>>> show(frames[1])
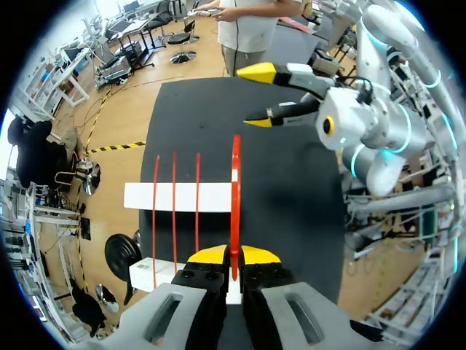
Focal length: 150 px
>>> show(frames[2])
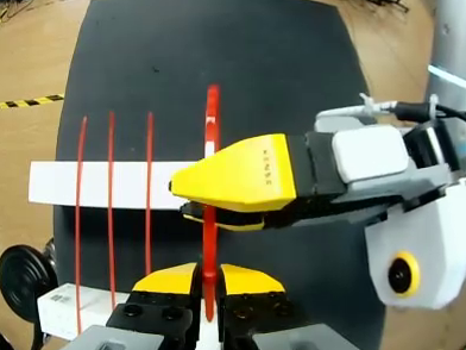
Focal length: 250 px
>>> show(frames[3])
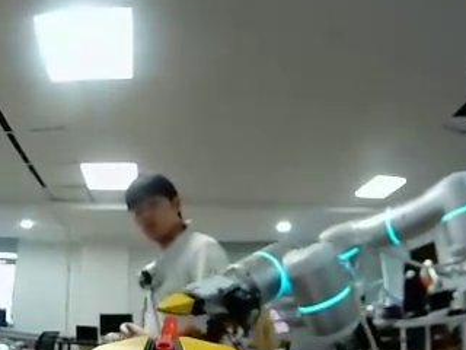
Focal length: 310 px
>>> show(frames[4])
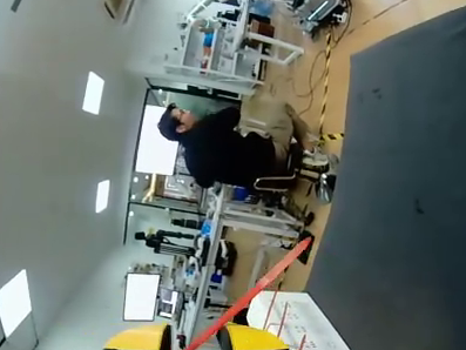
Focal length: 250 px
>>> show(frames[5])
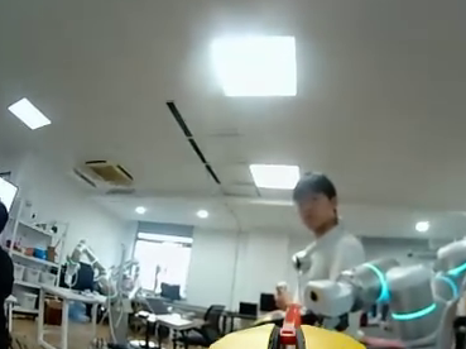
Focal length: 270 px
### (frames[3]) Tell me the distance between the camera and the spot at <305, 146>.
314.3 centimeters

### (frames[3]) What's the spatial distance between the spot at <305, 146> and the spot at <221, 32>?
167.6 centimeters

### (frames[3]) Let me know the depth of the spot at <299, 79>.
225.0 centimeters

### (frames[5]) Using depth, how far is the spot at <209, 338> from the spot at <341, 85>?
295.6 centimeters

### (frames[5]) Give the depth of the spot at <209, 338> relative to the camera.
269.9 centimeters

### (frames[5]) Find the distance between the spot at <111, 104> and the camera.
250.4 centimeters

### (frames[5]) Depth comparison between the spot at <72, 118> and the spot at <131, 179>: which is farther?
the spot at <131, 179>

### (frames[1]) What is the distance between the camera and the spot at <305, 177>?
46.5 centimeters

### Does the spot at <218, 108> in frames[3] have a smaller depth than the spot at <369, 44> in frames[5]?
no

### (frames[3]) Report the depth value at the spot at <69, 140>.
247.5 centimeters

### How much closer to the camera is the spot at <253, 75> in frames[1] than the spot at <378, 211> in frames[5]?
364.9 centimeters

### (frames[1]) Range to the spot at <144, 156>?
44.0 centimeters

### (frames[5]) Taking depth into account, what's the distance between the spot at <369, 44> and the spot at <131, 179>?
382.6 centimeters

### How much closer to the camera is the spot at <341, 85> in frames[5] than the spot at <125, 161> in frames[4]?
345.6 centimeters

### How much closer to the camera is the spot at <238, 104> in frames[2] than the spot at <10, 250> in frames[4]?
114.1 centimeters

